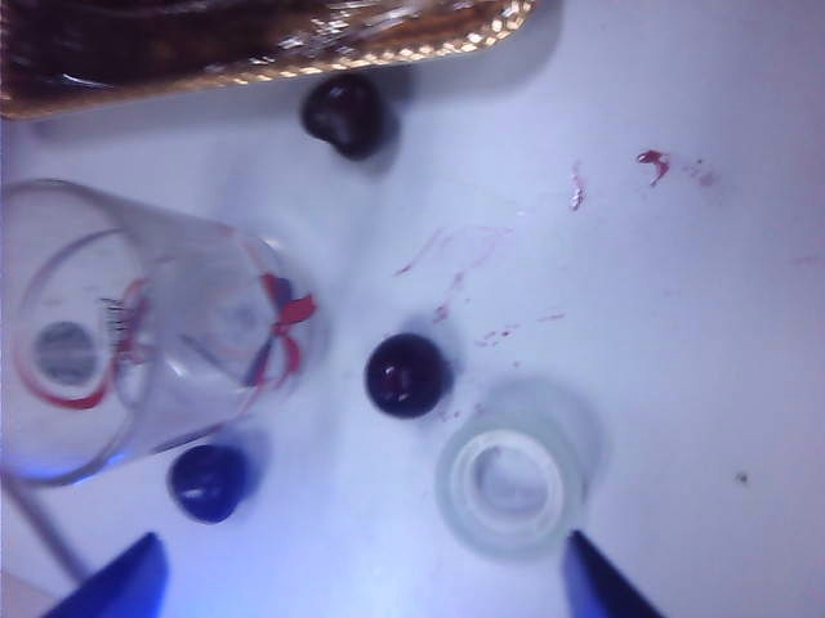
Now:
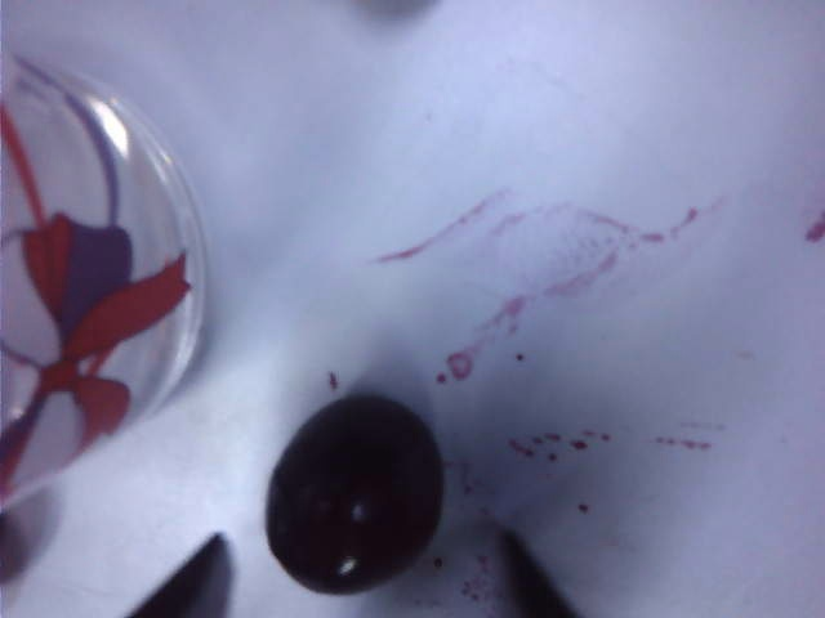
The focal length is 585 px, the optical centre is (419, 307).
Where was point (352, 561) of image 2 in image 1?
[406, 394]
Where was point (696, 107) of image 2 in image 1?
[508, 171]
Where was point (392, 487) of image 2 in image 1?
[415, 360]
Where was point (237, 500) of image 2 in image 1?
[356, 410]
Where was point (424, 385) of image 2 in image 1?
[428, 326]
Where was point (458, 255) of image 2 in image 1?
[428, 262]
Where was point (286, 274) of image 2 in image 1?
[356, 293]
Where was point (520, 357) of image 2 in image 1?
[467, 300]
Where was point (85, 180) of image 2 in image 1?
[272, 262]
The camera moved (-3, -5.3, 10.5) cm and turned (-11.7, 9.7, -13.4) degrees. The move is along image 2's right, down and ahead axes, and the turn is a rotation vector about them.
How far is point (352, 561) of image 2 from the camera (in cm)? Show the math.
Match in image 1: (406, 394)
Lens distortion: small
With the camera's turn undone = (406, 394) rotated by (11.7, -9.7, 13.4) degrees = (301, 258)
Disparity in y = 258 - 561 = -303 px
Pixels from centre = 258 - 307 = -49 px
Depth = (focal length · move down - pixels from centre · move ahead) / disparity = (585 · (-5.3) - (-49) · 10.5) / (-303) = (-3100.5 - (-514.5)) / (-303) = -2586 / (-303) = 8.5 cm
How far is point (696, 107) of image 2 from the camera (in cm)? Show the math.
Match in image 1: (508, 171)
Lens distortion: small
With the camera's turn undone = (508, 171) rotated by (11.7, -9.7, 13.4) degrees = (456, 56)
Disparity in x = 456 - 696 = -240 px
Pixels from centre = 456 - 419 = 37 px
Depth = (focal length · move right - pixels from centre · move ahead) / disparity = (585 · (-3) - 37 · 10.5) / (-240) = (-1755 - 388.5) / (-240) = -2143.5 / (-240) = 8.9 cm
